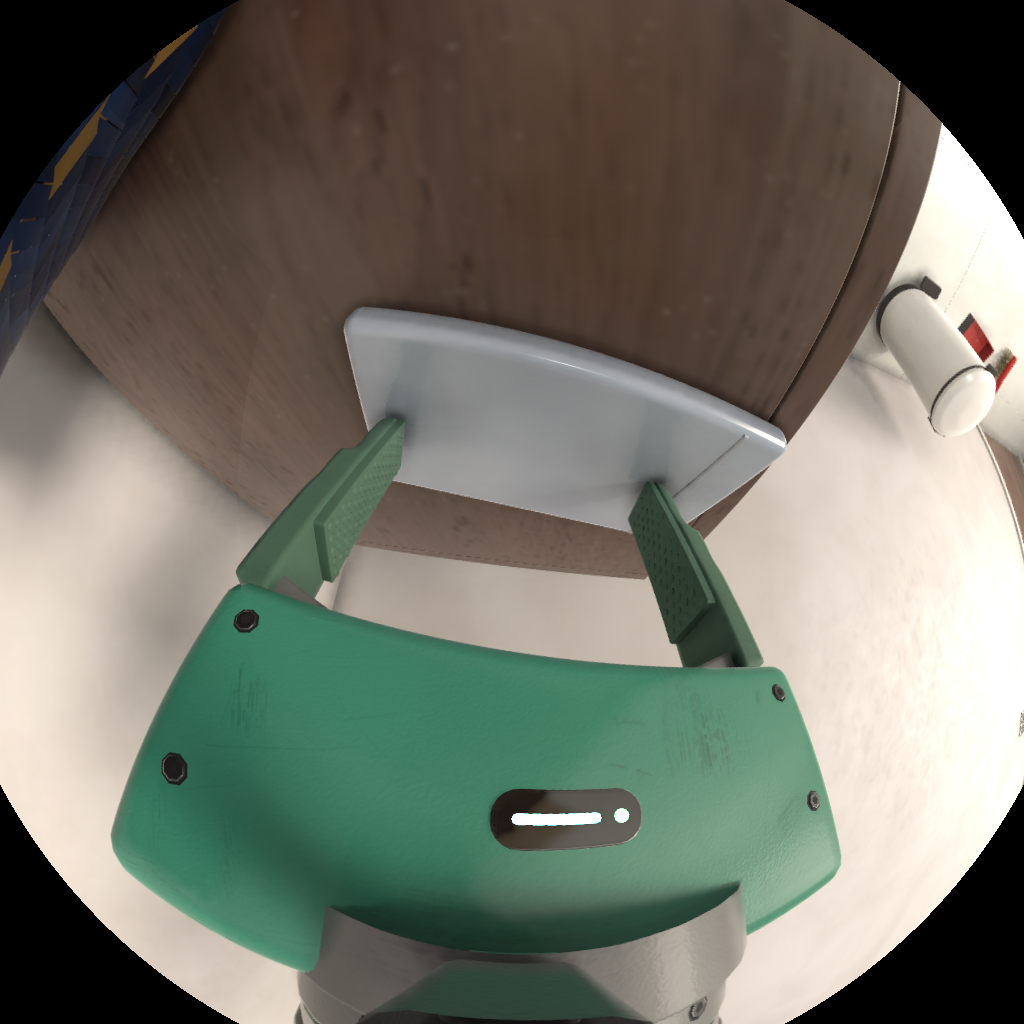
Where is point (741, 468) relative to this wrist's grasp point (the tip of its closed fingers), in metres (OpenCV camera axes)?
(0.090, -0.001, -0.022)

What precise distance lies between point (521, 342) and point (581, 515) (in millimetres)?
109

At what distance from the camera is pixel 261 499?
291mm

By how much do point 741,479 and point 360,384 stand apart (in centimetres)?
16.1

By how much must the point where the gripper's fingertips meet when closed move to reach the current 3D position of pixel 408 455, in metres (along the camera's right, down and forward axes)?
(-0.054, -0.010, 0.012)

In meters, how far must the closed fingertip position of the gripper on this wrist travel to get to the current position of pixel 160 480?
0.330

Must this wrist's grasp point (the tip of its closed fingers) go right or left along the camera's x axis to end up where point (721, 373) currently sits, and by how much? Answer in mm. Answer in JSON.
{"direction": "right", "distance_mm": 67}

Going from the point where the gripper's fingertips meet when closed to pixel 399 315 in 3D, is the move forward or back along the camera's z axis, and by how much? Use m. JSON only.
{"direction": "back", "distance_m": 0.051}

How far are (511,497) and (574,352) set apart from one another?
0.093 metres

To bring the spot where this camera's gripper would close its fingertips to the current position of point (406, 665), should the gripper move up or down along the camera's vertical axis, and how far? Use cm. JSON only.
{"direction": "down", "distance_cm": 3.7}

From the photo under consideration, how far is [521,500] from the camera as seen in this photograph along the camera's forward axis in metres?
0.181

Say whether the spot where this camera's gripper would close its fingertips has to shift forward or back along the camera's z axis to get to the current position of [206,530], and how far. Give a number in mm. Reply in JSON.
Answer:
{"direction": "forward", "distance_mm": 117}

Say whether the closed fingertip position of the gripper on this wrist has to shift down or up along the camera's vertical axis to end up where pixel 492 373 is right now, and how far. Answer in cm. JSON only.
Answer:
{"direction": "up", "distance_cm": 2.7}

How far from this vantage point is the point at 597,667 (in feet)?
0.162

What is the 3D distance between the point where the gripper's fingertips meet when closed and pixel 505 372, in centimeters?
5.0

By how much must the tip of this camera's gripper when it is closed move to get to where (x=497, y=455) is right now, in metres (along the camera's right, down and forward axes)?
(-0.012, -0.007, 0.002)

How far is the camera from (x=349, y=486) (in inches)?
3.57

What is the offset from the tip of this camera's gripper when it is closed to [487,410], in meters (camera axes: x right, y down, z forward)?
(-0.014, -0.020, -0.023)

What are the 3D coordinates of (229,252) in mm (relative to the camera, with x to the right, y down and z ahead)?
(-100, -92, 70)

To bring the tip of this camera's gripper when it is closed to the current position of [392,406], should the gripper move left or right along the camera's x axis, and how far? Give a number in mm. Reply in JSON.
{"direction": "left", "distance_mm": 52}
